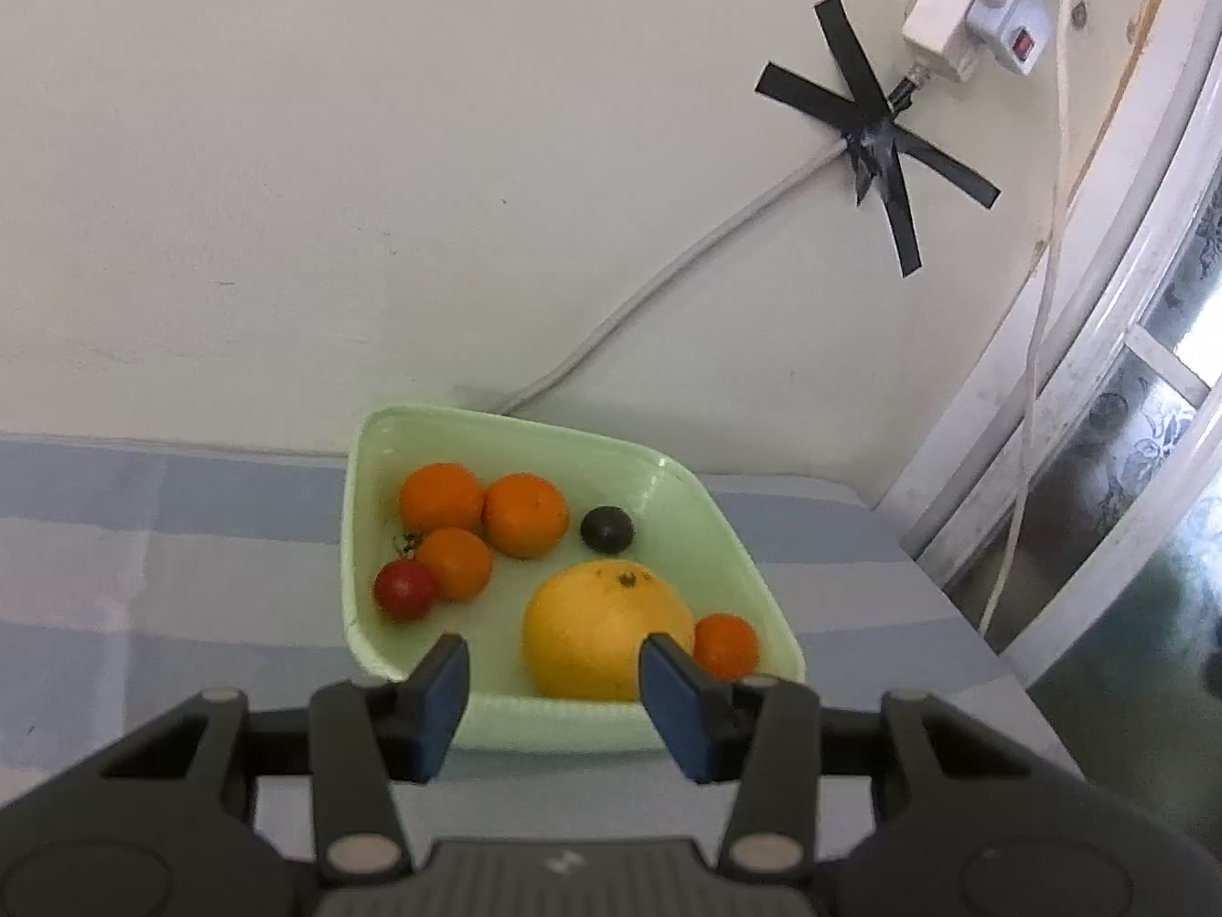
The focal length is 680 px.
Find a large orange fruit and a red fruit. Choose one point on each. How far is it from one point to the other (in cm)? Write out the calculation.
Large orange fruit: pixel (585, 624), depth ≈ 23.4 cm
Red fruit: pixel (402, 587), depth ≈ 25.3 cm
Gap in the image plane ≈ 7.0 cm
Depth gap = 25.3 − 23.4 = 1.9 cm
Distance = √(gap in the image plane² + depth gap²) = √(7.0² + 1.9²) = 7.3 cm
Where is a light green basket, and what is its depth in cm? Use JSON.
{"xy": [687, 542], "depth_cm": 33.0}
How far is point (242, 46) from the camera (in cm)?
20.0
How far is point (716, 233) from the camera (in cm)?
33.3
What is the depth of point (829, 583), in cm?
40.0
